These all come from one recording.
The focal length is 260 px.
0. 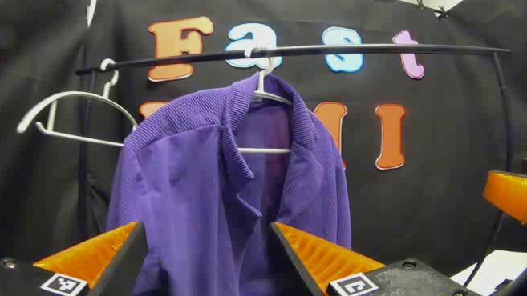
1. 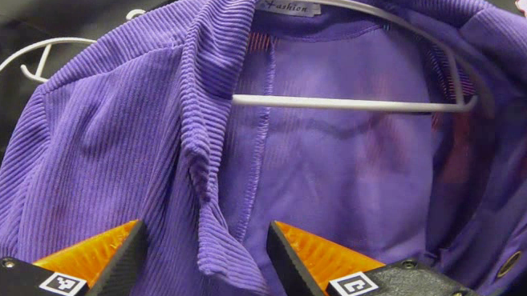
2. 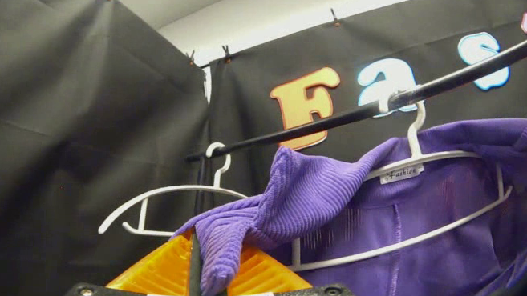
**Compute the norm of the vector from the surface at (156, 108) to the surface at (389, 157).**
808 mm

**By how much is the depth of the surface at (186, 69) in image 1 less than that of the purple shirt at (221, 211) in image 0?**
190 mm

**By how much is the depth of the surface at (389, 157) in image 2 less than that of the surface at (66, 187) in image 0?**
525 mm

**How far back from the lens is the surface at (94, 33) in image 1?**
597 mm

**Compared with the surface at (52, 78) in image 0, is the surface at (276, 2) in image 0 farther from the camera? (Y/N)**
Y

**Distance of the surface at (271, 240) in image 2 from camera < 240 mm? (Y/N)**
Y

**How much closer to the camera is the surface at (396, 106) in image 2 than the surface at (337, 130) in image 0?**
657 mm

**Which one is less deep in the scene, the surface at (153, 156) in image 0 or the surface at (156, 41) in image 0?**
the surface at (153, 156) in image 0

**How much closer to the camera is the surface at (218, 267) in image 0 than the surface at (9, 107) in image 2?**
46 mm

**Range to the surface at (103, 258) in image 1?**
90 mm

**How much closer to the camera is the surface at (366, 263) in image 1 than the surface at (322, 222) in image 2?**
44 mm

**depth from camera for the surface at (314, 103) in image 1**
169 mm

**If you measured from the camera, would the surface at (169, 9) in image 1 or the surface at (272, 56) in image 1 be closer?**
the surface at (169, 9) in image 1

